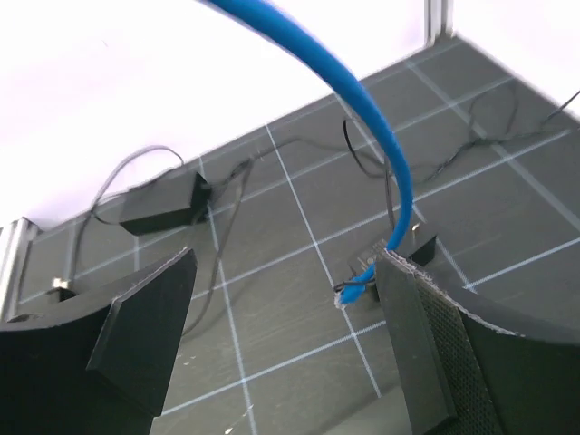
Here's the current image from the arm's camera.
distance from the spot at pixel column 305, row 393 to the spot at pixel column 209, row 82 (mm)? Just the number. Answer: 416
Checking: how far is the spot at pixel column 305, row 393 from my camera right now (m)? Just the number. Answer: 0.297
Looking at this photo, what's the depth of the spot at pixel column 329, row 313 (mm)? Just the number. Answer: 329
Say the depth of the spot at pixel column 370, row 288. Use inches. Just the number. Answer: 13.0
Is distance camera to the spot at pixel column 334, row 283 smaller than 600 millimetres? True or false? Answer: true
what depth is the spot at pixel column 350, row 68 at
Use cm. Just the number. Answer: 54.3
